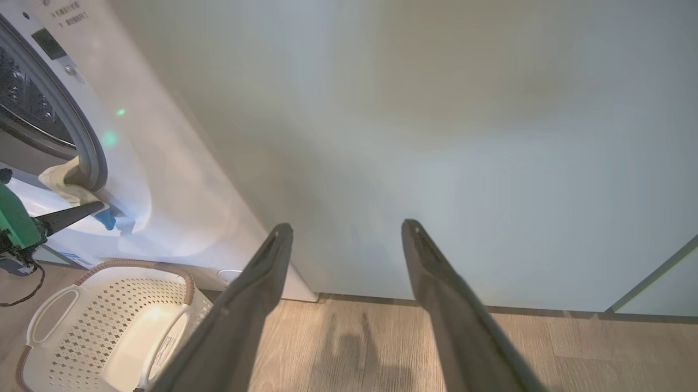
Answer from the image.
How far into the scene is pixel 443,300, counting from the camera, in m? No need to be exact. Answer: 0.07
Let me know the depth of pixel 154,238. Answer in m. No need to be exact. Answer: 0.38
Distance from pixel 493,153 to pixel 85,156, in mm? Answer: 413
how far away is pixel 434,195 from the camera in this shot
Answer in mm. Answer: 225
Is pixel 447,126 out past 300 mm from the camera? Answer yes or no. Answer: no
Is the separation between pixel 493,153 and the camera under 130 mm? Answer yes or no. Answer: no
